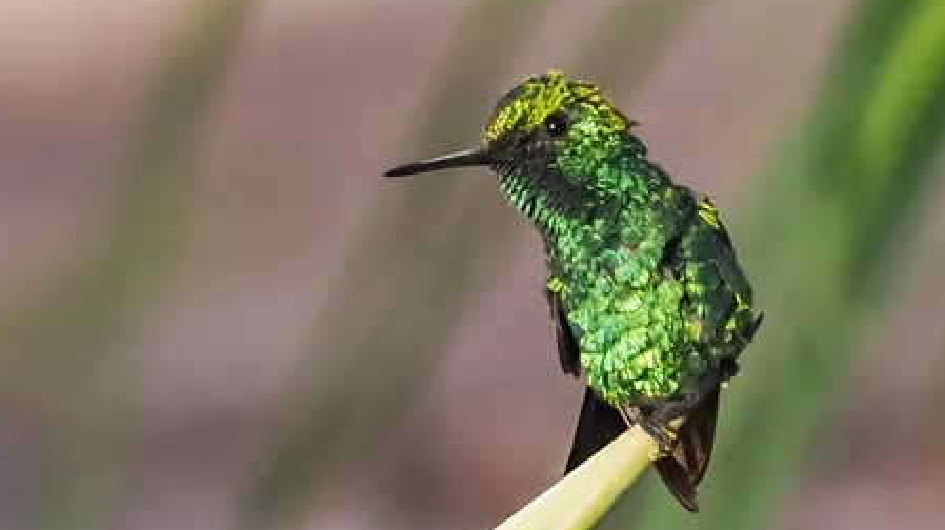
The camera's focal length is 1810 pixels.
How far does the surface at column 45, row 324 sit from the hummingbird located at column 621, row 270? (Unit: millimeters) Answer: 134 mm
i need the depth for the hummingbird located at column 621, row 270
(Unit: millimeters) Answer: Maybe 264 mm.
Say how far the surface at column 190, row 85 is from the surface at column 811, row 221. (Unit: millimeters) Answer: Just about 122 mm.
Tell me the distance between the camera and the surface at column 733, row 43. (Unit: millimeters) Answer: Roughly 359 mm.
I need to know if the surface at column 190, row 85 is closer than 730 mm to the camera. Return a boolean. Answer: True
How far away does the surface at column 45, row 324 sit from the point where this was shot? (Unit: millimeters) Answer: 350 mm, roughly.
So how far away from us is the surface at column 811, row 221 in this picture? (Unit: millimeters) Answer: 342 mm.
